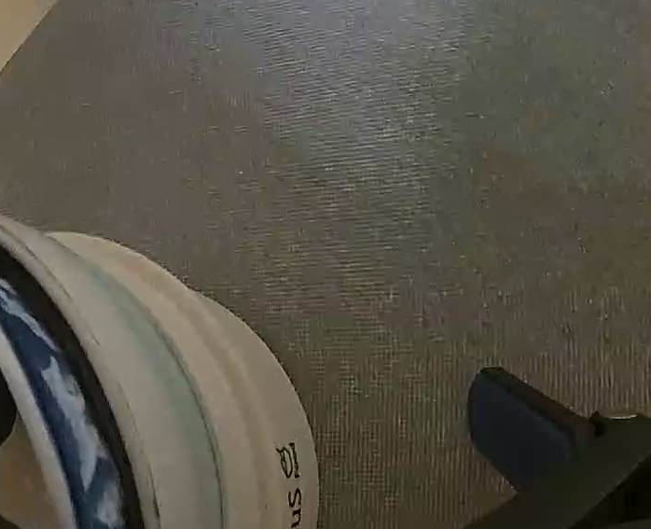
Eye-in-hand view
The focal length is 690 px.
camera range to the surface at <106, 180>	21 cm.
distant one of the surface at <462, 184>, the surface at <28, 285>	The surface at <462, 184>.
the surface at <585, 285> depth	16 cm.
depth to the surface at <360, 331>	18 cm.
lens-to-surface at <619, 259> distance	16 cm.
